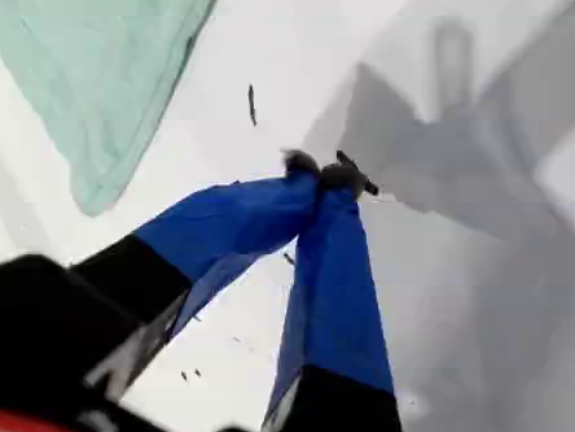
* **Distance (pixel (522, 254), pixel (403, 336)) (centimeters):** 5
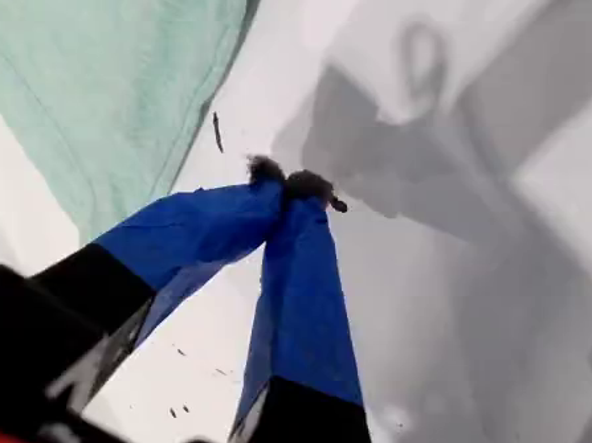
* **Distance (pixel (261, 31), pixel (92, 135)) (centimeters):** 10
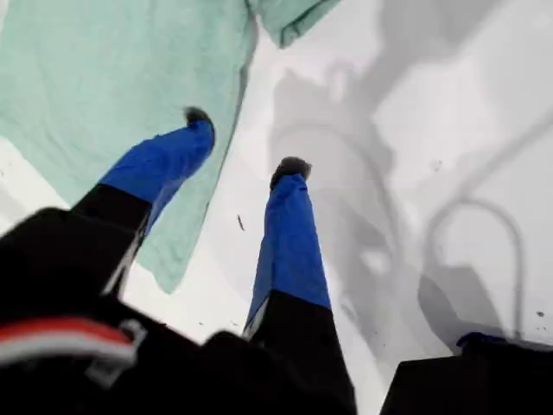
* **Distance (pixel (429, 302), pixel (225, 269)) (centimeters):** 15
